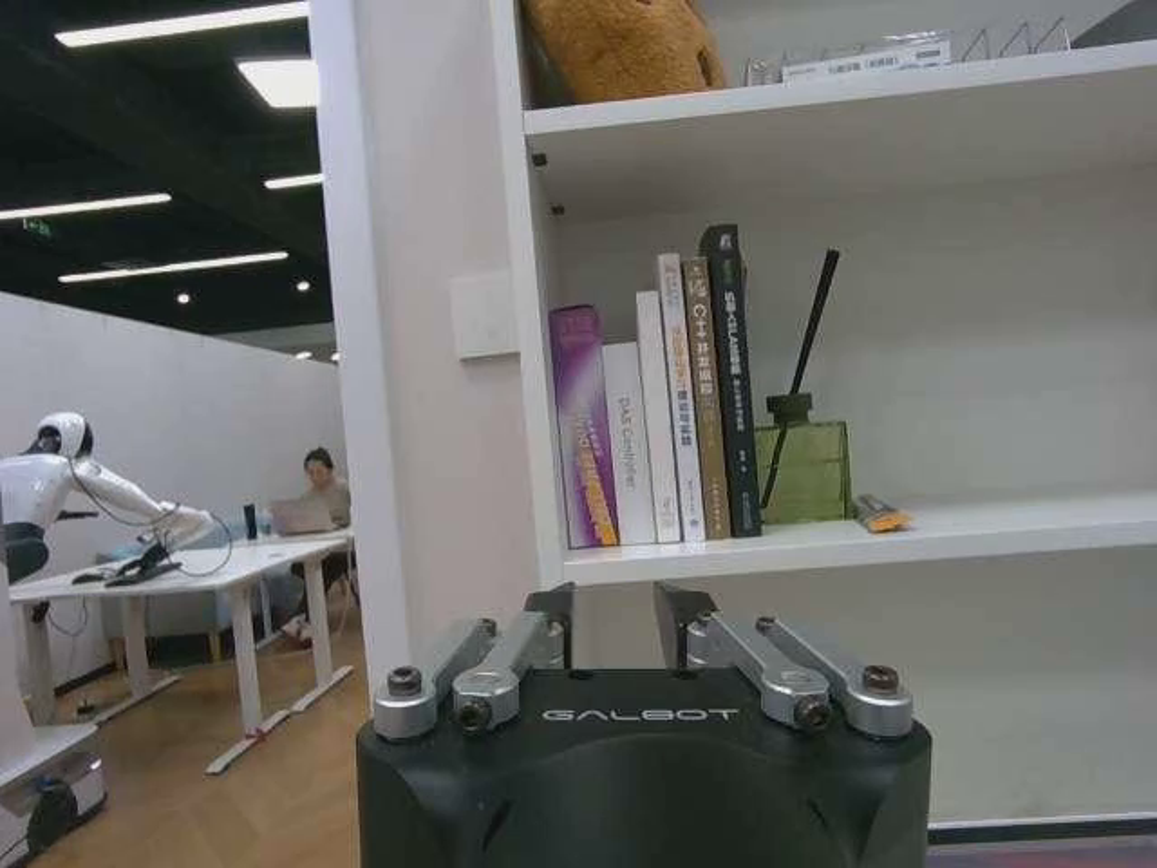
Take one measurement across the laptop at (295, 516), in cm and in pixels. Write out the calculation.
Physical size ~ 36.1 cm
Edges: (271, 520), (328, 512)
Apparent size = sqrt((328 - 271)**2 + (520 - 512)**2) = 58 px
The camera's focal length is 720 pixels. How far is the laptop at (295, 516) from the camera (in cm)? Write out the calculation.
Depth = focal length * physical size / apparent size = 720 * 36.1 / 58 = 448.1 cm
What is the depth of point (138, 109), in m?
4.219
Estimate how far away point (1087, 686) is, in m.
0.749
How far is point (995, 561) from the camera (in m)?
0.752
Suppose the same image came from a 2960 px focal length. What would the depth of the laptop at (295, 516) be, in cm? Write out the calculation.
Depth = focal length * physical size / apparent size = 2960 * 36.1 / 58 = 1842.3 cm
